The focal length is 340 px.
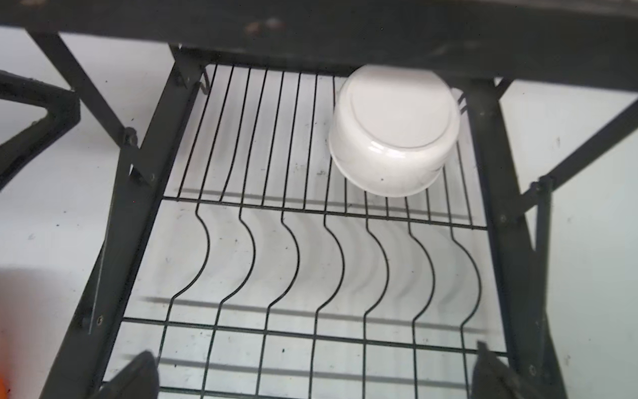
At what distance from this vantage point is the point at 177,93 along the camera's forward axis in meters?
0.284

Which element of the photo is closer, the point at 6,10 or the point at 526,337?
the point at 6,10

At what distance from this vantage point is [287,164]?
0.319 metres

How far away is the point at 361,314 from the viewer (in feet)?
0.889

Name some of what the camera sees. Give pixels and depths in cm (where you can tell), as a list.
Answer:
- white bowl (395, 134): 25.8 cm
- dish rack (306, 7)

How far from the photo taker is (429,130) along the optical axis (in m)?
0.260

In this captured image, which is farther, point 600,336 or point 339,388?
point 600,336

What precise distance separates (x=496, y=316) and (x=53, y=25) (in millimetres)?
314

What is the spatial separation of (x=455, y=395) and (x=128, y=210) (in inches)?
10.31

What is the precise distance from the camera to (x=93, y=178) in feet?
1.022

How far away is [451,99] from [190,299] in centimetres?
25.6

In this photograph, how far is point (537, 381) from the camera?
0.212 m

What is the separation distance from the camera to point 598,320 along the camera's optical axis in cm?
28.4

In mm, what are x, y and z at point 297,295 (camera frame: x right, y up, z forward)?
(-17, -70, 274)

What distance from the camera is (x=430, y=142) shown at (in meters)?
0.255

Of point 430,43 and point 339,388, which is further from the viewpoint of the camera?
point 339,388

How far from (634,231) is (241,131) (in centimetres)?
38.0

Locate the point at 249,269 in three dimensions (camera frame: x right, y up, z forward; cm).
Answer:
(-5.6, -5.2, 27.9)
